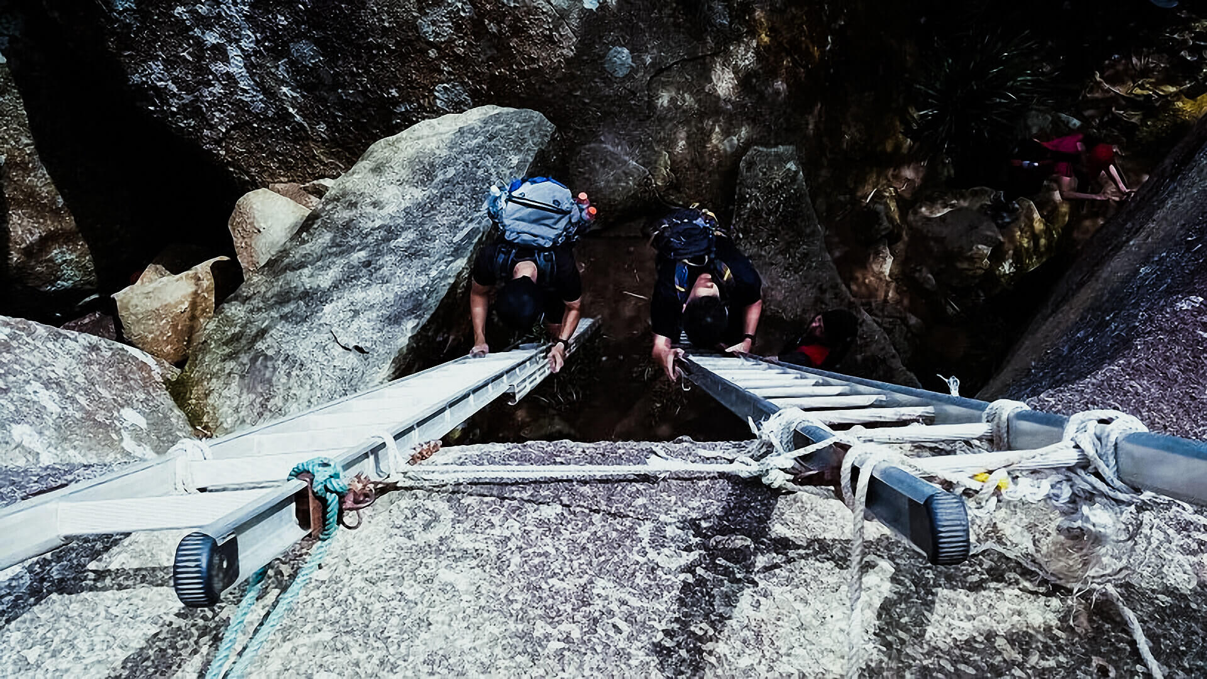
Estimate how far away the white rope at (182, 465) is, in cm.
135.2
